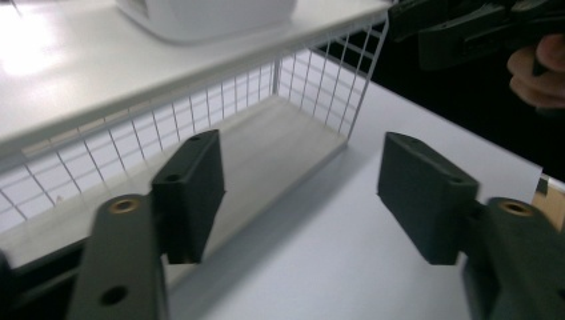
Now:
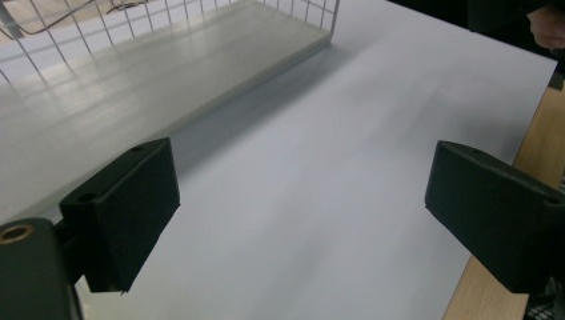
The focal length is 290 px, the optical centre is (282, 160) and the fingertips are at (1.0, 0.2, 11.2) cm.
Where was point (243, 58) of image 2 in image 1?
[274, 167]
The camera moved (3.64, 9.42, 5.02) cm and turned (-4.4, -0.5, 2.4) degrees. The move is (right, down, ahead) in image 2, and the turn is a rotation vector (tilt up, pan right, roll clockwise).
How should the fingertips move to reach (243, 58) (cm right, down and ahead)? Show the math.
Same point in image 1: (274, 167)
Lens distortion: small
Corrected for the turn = (274, 167) rotated by (4.4, 0.5, -2.4) degrees = (276, 145)
Shift in y = 145 - 58 = 87 px
Pixels from centre = 145 - 160 = -15 px
Depth = (focal length · move down - pixels from centre · move ahead) / shift = (290 · 9.42 - (-15) · 5.02) / 87 = (2731.8 - (-75.3)) / 87 = 2807.1 / 87 = 32.3 cm
Right of the camera = (x - centre x) · depth / focal length = (243 - 282) · 32.3 / 290 = -4.3 cm
Down from the camera = (y - centre y) · depth / focal length = (58 - 160) · 32.3 / 290 = -11.4 cm
Offset = (right, down, depth) - fingertips = (-4.3, -11.4, 32.3) - (1.0, 0.2, 11.2) = (-5.3, -11.6, 21.1) cm
Between the fingers? no
